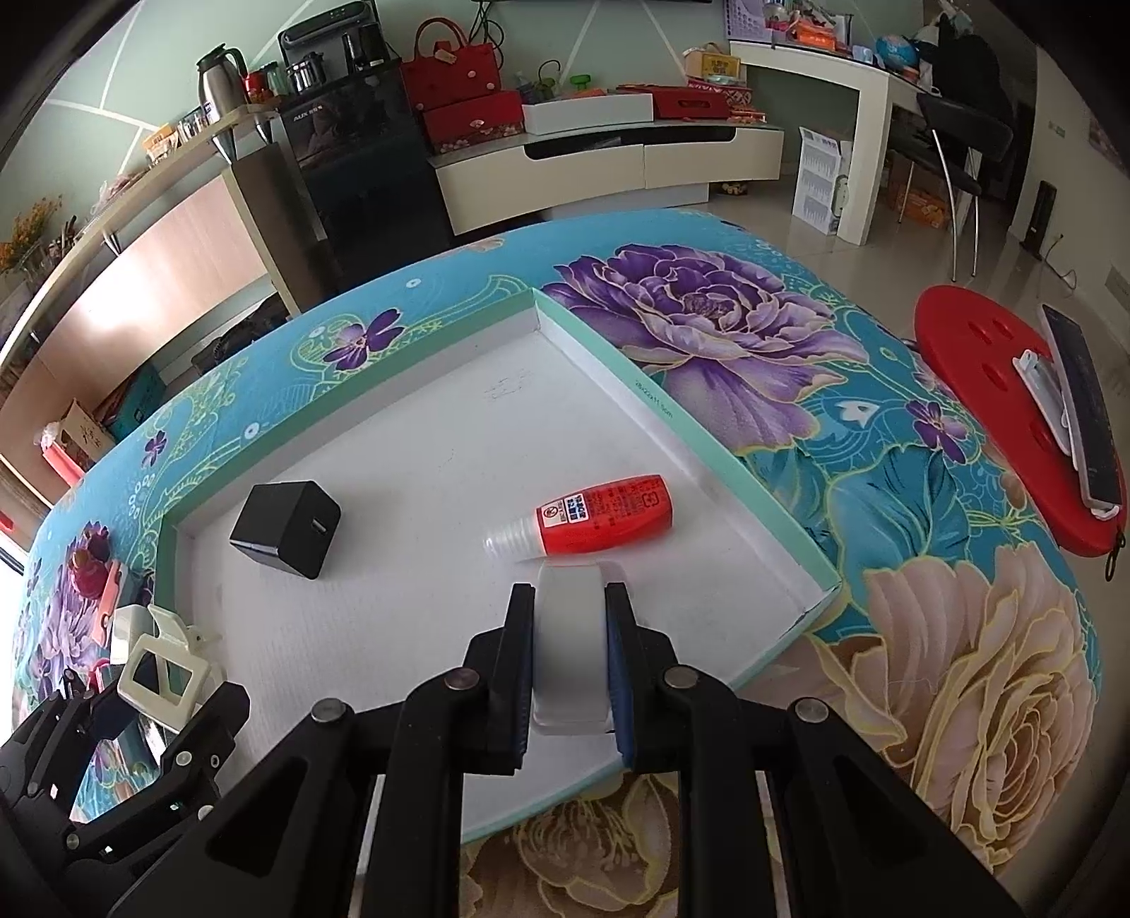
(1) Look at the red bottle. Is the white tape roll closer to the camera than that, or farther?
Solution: Closer
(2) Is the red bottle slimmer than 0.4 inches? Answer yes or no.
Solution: No
